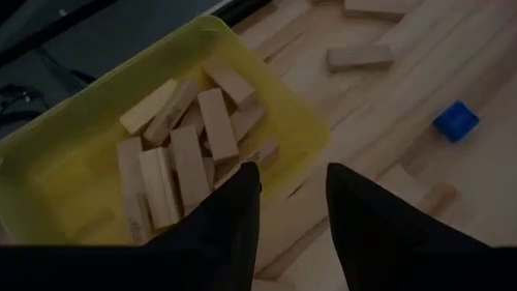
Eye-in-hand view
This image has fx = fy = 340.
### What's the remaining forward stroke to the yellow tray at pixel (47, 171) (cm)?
20.3

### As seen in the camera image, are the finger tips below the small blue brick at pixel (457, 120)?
yes

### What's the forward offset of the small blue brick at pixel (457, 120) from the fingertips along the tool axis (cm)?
24.0

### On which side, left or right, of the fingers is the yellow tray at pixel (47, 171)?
left

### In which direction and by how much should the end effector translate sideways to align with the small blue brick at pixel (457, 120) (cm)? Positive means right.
+19.4

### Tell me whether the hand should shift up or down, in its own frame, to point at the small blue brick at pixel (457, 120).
down

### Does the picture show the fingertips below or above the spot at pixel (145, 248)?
above

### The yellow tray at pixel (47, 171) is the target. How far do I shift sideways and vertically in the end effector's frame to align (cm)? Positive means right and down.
[-23.3, +10.5]

